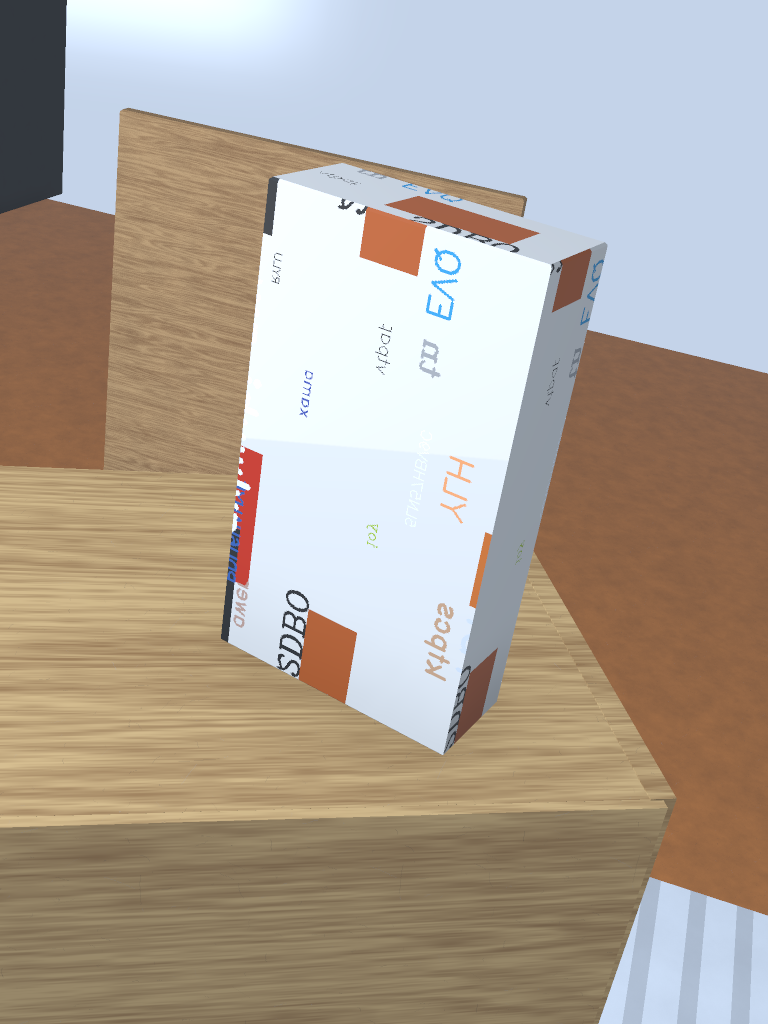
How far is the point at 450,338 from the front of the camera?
33.0 centimetres

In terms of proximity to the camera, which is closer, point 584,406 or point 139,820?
point 139,820

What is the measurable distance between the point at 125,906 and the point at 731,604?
296.9 centimetres

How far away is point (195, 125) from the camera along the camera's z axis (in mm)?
2377

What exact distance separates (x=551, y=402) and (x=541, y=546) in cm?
295.4

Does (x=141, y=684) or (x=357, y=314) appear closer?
(x=357, y=314)

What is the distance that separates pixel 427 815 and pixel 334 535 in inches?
3.50

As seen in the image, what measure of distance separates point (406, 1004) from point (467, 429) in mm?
197

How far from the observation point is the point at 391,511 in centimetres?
36.1

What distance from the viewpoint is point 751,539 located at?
3499 millimetres

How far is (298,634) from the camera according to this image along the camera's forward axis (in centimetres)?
39.9

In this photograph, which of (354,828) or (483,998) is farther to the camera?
(483,998)

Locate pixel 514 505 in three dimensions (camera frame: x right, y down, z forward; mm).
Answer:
(38, -2, 351)

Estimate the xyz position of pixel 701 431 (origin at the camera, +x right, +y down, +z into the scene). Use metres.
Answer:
(1.092, -0.277, 4.163)

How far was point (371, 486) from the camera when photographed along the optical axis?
1.187ft

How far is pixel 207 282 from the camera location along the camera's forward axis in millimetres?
2508

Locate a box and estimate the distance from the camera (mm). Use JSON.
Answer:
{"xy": [399, 440], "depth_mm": 351}

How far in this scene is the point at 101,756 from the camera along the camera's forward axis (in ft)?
1.180
